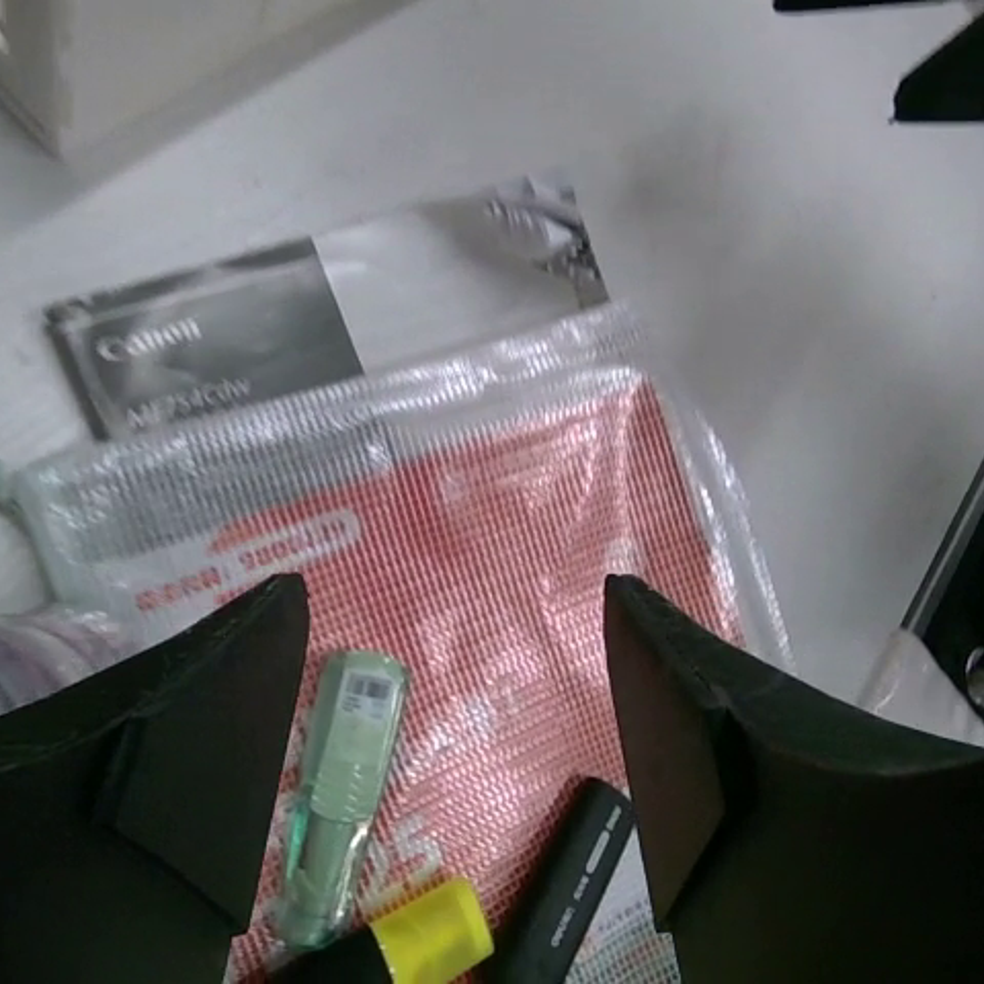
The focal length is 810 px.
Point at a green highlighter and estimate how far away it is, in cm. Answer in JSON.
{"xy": [363, 685], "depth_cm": 24.2}
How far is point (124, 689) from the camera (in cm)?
9.0
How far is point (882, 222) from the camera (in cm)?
44.5
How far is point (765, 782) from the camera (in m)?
0.064
